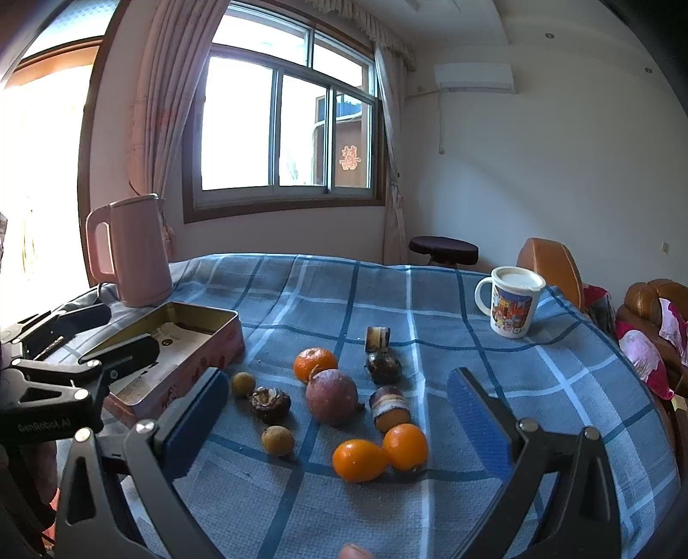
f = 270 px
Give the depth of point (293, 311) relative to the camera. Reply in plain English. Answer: Its depth is about 42.7 cm.
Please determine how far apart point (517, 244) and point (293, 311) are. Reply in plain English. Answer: The distance is about 237.9 cm.
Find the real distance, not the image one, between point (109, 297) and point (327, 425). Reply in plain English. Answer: That's roughly 58.2 cm.
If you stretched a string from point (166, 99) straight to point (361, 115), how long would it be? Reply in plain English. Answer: Around 186.7 cm.
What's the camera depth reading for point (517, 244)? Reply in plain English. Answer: Roughly 197.1 cm.
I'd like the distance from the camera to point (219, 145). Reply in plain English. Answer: Point (219, 145) sits about 120.3 cm away.
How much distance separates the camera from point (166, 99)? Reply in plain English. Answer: I'd say 72.4 cm.
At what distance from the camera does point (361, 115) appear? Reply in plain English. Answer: Approximately 207.0 cm.
